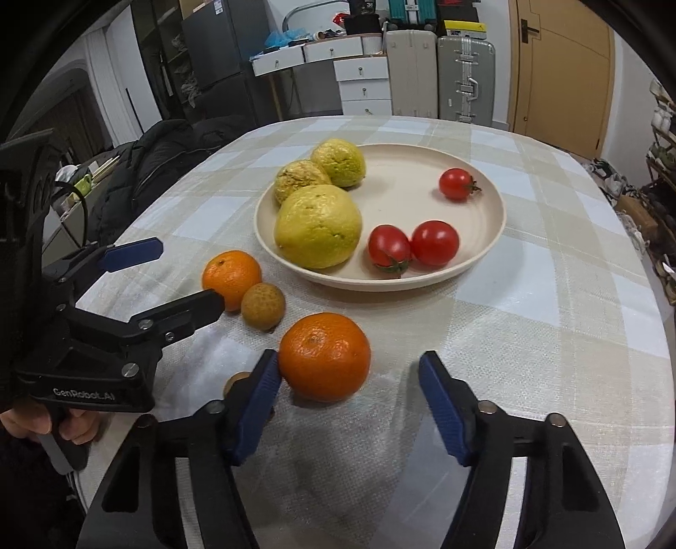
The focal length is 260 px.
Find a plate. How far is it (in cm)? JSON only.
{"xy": [397, 193], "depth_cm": 24.2}
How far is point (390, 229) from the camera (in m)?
0.169
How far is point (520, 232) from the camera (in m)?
0.197
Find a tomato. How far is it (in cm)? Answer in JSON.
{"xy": [435, 241], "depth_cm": 15.8}
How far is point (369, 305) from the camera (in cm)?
17.1
